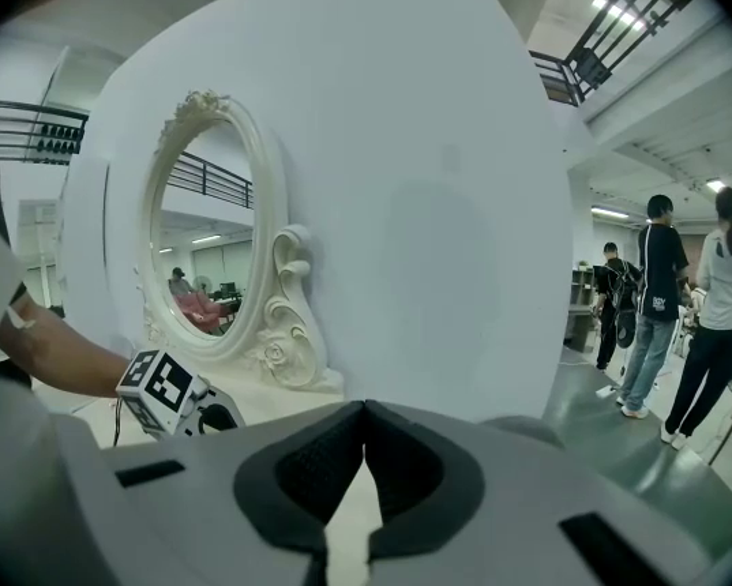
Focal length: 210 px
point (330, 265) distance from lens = 35.7 cm
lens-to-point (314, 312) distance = 37.6 cm
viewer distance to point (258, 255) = 33.5 cm
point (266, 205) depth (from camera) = 32.1 cm
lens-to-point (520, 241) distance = 30.1 cm
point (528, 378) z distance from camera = 33.6 cm
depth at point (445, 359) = 35.6 cm
